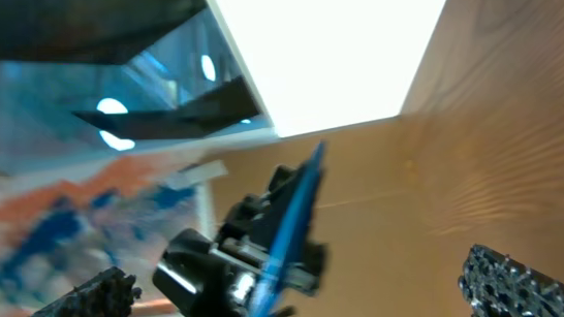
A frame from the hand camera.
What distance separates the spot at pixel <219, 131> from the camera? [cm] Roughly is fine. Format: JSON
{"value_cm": 101}
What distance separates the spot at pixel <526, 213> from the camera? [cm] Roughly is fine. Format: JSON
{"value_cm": 42}
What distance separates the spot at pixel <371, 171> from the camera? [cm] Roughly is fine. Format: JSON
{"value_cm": 94}
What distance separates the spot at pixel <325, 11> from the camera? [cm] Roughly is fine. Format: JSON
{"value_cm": 53}
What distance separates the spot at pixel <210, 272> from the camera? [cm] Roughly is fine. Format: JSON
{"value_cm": 36}
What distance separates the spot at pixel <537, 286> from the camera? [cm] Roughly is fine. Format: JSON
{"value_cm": 7}
